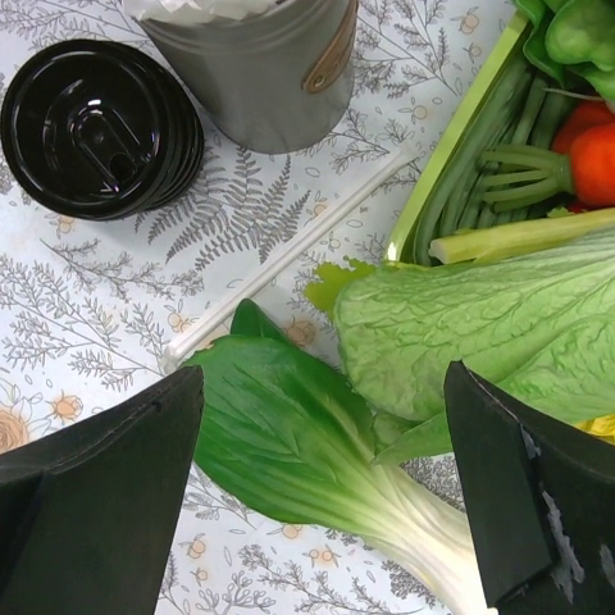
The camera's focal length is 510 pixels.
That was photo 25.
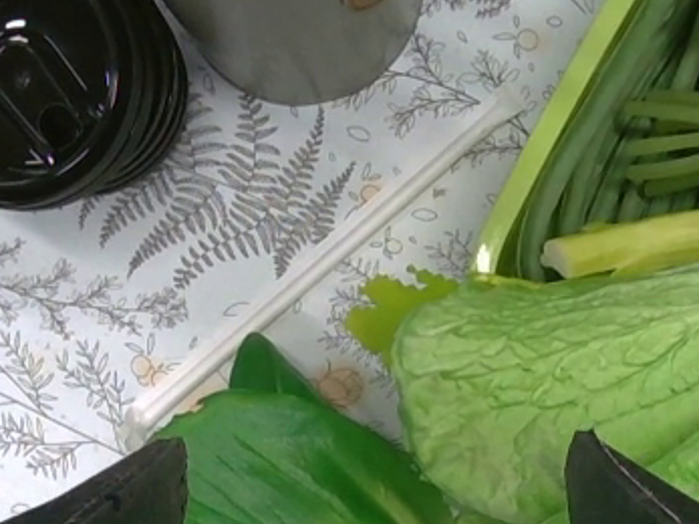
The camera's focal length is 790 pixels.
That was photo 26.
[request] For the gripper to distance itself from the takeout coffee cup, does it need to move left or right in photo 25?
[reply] Right
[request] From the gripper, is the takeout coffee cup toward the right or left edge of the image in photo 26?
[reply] Left
